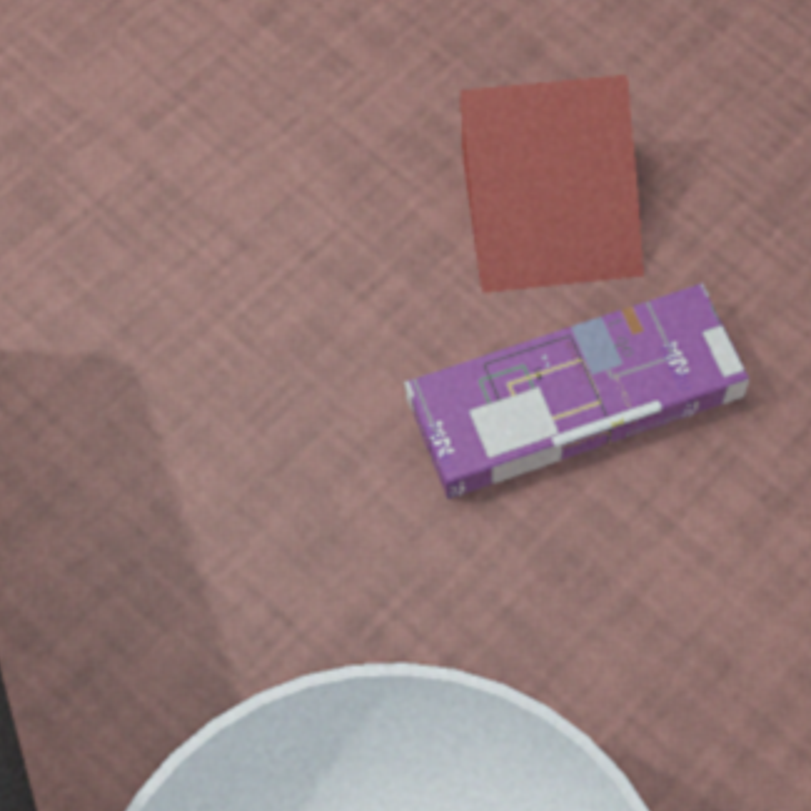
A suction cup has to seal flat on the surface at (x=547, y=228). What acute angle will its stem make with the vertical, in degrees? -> approx. 34 degrees
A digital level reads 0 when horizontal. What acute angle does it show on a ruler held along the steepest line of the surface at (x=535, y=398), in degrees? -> approx. 0 degrees
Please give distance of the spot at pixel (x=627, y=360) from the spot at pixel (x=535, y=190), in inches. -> approx. 2.7 inches
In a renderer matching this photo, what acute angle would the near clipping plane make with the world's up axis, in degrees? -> approx. 63 degrees
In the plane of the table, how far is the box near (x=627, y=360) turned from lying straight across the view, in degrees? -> approx. 19 degrees
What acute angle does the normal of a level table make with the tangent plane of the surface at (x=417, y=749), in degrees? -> approx. 44 degrees
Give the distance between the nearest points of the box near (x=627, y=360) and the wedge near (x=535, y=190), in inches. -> approx. 0.6 inches
